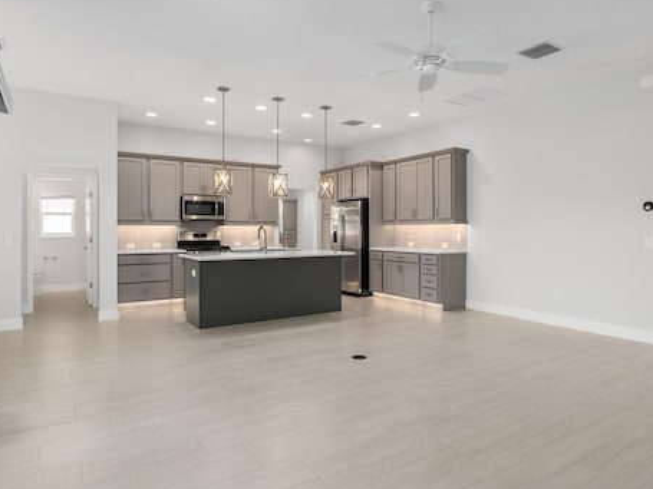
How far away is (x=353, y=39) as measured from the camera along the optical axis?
14.2ft

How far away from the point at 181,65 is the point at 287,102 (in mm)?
1819

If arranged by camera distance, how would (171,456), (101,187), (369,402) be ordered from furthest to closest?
(101,187) → (369,402) → (171,456)

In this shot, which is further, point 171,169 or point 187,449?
point 171,169

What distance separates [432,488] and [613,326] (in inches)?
167

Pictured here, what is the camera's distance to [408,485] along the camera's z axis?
2.37 m

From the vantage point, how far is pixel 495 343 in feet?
17.0

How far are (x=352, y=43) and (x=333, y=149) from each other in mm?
5891

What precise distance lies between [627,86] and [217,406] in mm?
5491

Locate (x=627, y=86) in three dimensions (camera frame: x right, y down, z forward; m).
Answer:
(3.46, -1.82, 5.21)

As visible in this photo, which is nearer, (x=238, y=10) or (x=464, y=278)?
(x=238, y=10)

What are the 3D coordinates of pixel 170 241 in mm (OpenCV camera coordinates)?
(-2817, -62, 8462)

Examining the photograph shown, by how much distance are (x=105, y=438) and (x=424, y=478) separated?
75.8 inches

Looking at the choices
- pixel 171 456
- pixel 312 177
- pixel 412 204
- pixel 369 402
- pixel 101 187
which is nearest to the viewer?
pixel 171 456

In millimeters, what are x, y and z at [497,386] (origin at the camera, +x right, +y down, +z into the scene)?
(1381, 1143, 3782)

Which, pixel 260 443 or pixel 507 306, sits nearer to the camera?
pixel 260 443

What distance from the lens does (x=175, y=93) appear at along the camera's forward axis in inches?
245

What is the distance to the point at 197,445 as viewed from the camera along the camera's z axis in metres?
2.83

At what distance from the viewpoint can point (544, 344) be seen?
5105 mm

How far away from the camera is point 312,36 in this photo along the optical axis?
4.27 metres

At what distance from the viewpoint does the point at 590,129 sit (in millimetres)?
5621

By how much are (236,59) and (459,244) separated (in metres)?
4.58

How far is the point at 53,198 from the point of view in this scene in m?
9.34
